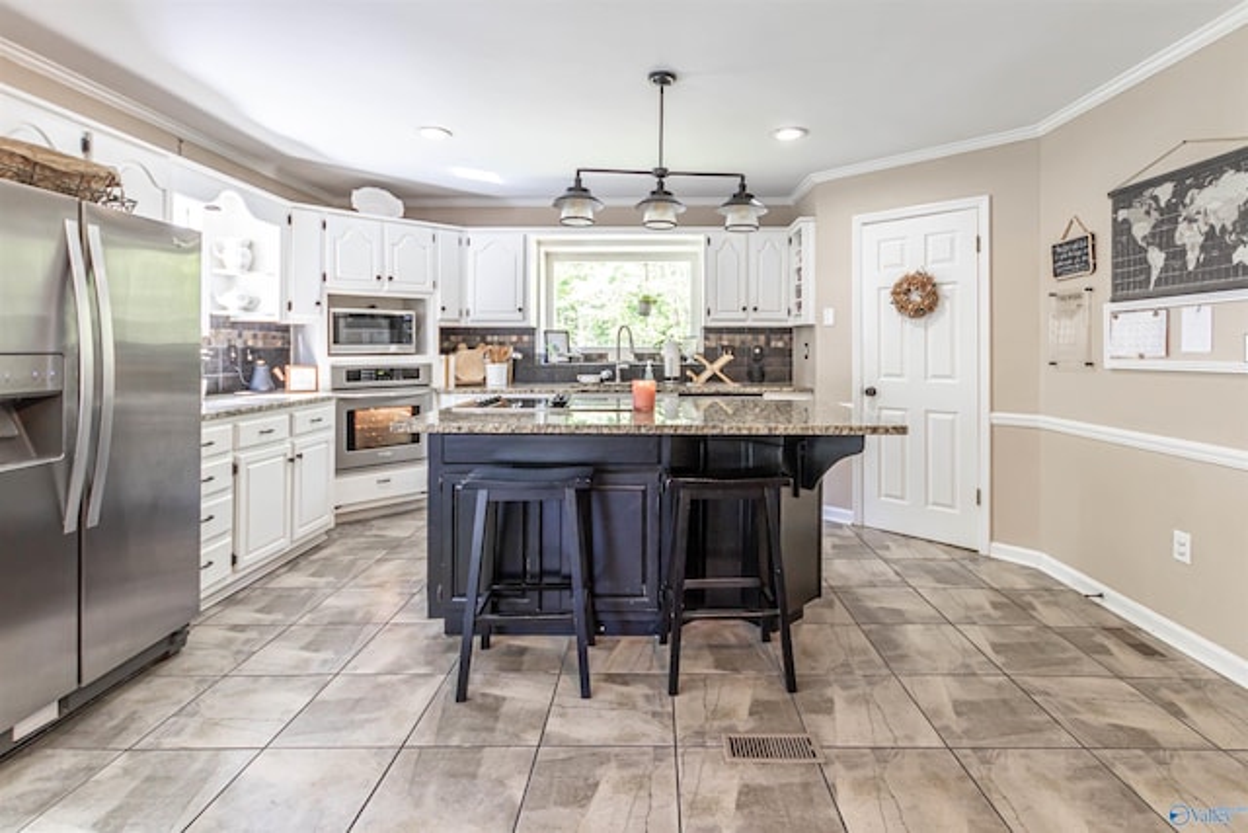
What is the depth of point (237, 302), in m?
4.270
